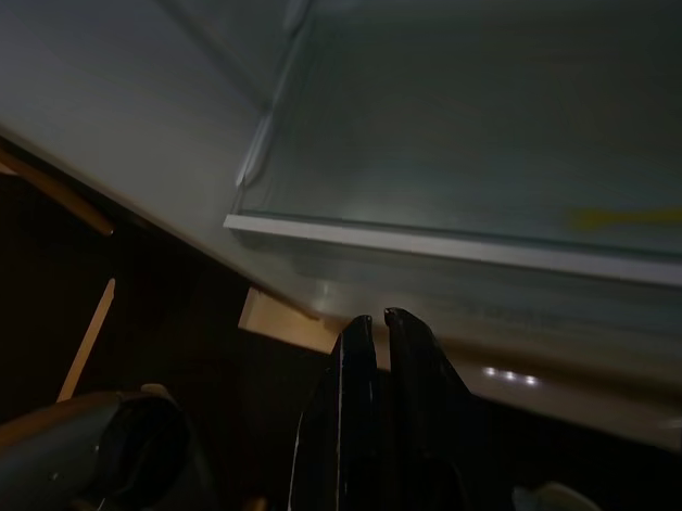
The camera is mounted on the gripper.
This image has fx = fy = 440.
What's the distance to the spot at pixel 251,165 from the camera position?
From where the picture was taken, the spot at pixel 251,165 is about 0.374 m away.

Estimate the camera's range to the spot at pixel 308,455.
The range from the camera to the spot at pixel 308,455 is 0.069 m.

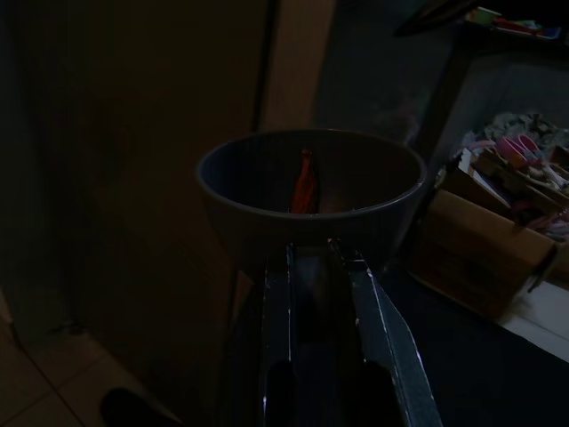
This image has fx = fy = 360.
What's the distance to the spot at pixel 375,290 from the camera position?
From where the picture was taken, the spot at pixel 375,290 is about 0.078 m away.

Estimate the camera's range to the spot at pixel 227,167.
The range from the camera to the spot at pixel 227,167 is 0.164 m.

